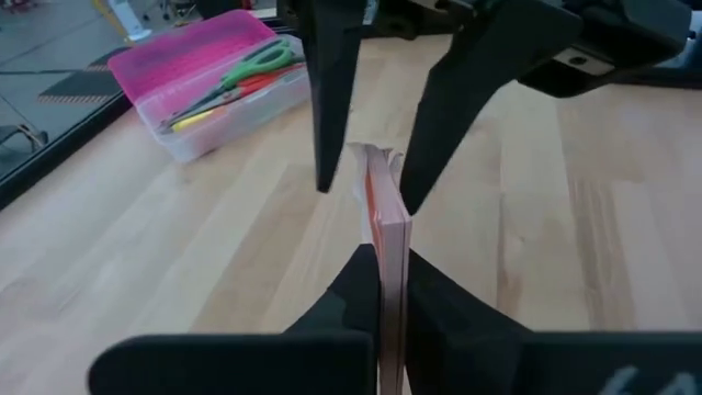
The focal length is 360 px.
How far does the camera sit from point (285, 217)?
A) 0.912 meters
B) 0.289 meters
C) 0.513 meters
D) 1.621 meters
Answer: B)
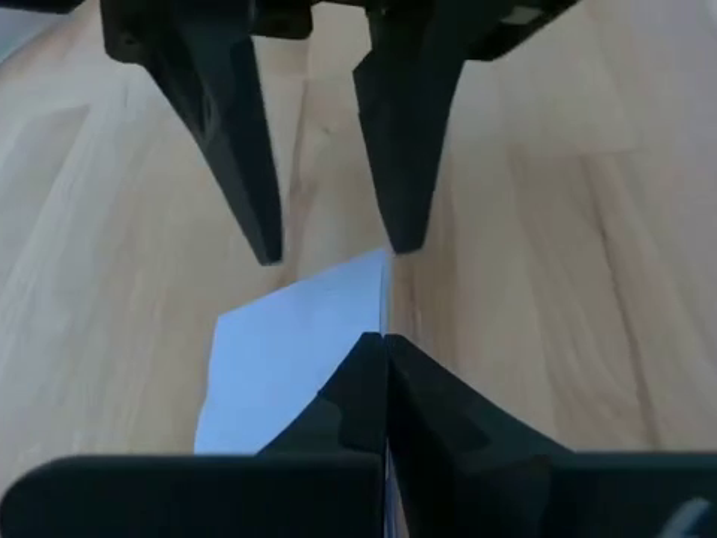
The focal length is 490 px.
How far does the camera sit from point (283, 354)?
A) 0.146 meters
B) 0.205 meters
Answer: A)
